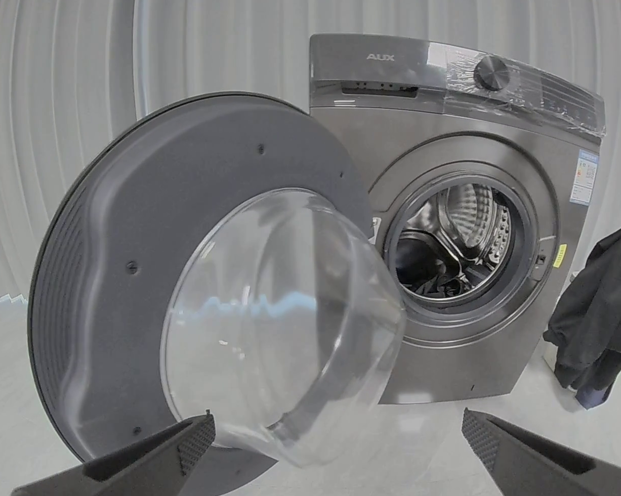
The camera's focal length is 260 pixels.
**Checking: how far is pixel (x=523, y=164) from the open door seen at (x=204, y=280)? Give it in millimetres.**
540

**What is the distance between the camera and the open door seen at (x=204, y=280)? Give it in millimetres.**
182

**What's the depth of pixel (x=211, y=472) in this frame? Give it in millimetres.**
203

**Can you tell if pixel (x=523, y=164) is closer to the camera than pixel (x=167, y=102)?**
Yes

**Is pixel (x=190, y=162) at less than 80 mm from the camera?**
No

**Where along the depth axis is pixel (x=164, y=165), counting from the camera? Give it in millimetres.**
146

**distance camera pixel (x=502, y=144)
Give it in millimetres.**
383

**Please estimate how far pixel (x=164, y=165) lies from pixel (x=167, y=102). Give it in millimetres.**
977

